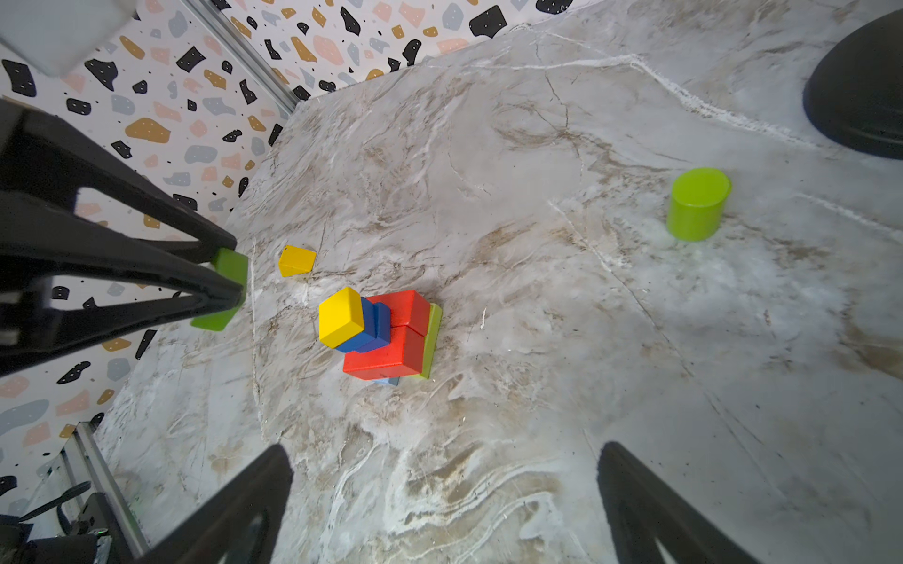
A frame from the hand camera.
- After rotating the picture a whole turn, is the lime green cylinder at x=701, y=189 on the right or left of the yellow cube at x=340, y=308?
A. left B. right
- B. right
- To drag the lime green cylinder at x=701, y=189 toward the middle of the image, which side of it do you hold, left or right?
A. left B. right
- A. left
